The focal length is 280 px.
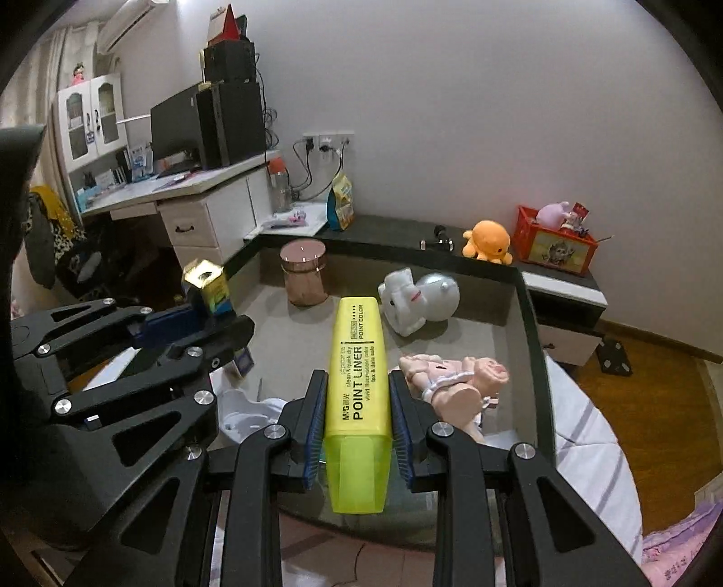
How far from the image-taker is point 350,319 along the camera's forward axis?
131mm

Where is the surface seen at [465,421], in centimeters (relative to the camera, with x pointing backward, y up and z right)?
(-9.6, -4.3, 4.2)

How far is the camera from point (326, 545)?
0.117 meters

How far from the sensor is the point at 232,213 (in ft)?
3.108

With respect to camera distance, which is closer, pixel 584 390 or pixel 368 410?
pixel 368 410

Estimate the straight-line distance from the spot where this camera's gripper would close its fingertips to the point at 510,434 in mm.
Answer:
107

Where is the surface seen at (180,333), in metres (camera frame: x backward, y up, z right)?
(-0.126, -0.012, -0.092)

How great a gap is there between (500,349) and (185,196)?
1054mm

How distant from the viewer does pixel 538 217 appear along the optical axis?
850 mm

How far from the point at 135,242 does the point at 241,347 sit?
1917 millimetres

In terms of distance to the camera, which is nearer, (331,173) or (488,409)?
(488,409)

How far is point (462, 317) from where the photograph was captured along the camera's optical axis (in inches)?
9.92

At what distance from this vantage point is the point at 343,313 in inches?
5.27

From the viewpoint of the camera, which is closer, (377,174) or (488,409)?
(488,409)

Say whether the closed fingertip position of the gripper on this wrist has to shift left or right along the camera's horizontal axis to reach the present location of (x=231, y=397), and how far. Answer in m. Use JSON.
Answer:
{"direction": "left", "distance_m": 0.071}

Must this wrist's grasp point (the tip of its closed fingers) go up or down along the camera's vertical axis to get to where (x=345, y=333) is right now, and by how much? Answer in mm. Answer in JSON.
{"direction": "up", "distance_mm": 26}

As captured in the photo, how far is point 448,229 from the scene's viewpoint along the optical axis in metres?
1.087

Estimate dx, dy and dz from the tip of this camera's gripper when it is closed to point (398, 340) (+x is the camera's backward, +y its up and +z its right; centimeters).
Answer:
(-10.6, 1.0, 3.6)

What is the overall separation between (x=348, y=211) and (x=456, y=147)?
52.6cm

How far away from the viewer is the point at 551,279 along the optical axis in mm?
812

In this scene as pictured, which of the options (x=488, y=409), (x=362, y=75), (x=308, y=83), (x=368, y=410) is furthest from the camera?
(x=308, y=83)

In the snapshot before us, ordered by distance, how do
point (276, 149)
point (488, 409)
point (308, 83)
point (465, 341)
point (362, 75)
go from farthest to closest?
point (276, 149), point (308, 83), point (362, 75), point (465, 341), point (488, 409)

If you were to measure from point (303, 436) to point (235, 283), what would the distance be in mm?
226

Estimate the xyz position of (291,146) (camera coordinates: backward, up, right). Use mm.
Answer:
(-1101, 753, -294)

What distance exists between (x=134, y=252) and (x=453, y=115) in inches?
75.59

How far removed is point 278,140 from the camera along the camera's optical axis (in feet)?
3.594

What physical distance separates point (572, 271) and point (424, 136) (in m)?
0.789
